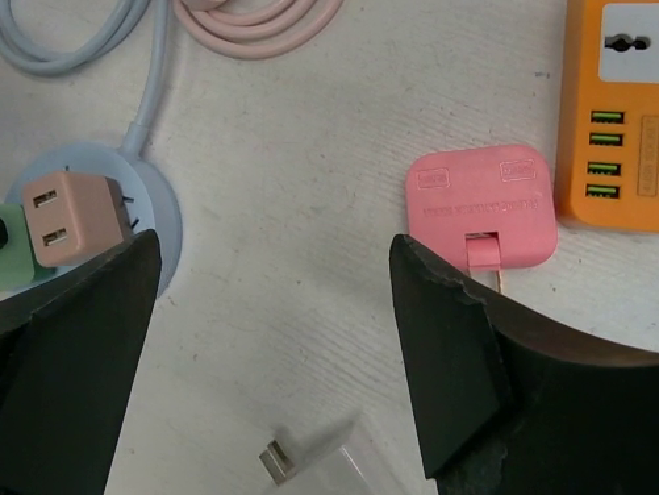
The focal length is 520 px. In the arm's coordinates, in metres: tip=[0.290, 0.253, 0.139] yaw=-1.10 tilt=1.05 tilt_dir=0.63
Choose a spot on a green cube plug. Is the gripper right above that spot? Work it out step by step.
Green cube plug: at (9, 267)
Spot straight below the gripper: (346, 252)
Offset right in the picture ≈ -0.151 m
Offset up in the picture ≈ -0.008 m
Picture right, in the arm's axes = (cos(yaw), sin(yaw)) = (cos(-1.10), sin(-1.10)) = (0.454, -0.891)
Picture up, in the arm's axes = (-sin(yaw), cos(yaw)) = (0.891, 0.454)
Move = offset right * picture right + offset up * picture up = -0.151 * (0.454, -0.891) + (-0.008) * (0.891, 0.454) = (-0.076, 0.131) m
New position = tip + move = (0.290, 0.253) + (-0.076, 0.131) = (0.214, 0.384) m
Length of the move = sqrt((-0.076)^2 + 0.131^2) = 0.151 m
Lined up (within 0.02 m)? 0.151 >= 0.02, so no
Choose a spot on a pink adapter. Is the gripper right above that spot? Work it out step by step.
Pink adapter: at (480, 204)
Spot straight below the gripper: (346, 252)
Offset right in the picture ≈ 0.065 m
Offset up in the picture ≈ 0.022 m
Picture right, in the arm's axes = (cos(yaw), sin(yaw)) = (cos(-1.10), sin(-1.10)) = (0.454, -0.891)
Picture up, in the arm's axes = (-sin(yaw), cos(yaw)) = (0.891, 0.454)
Move = offset right * picture right + offset up * picture up = 0.065 * (0.454, -0.891) + 0.022 * (0.891, 0.454) = (0.049, -0.048) m
New position = tip + move = (0.290, 0.253) + (0.049, -0.048) = (0.339, 0.205) m
Length of the move = sqrt(0.049^2 + (-0.048)^2) = 0.069 m
Lined up (within 0.02 m)? 0.069 >= 0.02, so no
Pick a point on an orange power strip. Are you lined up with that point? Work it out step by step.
Orange power strip: at (641, 20)
Spot straight below the gripper: (346, 252)
Offset right in the picture ≈ 0.131 m
Offset up in the picture ≈ 0.096 m
Picture right, in the arm's axes = (cos(yaw), sin(yaw)) = (cos(-1.10), sin(-1.10)) = (0.454, -0.891)
Picture up, in the arm's axes = (-sin(yaw), cos(yaw)) = (0.891, 0.454)
Move = offset right * picture right + offset up * picture up = 0.131 * (0.454, -0.891) + 0.096 * (0.891, 0.454) = (0.145, -0.073) m
New position = tip + move = (0.290, 0.253) + (0.145, -0.073) = (0.435, 0.180) m
Length of the move = sqrt(0.145^2 + (-0.073)^2) = 0.162 m
Lined up (within 0.02 m)? 0.162 >= 0.02, so no
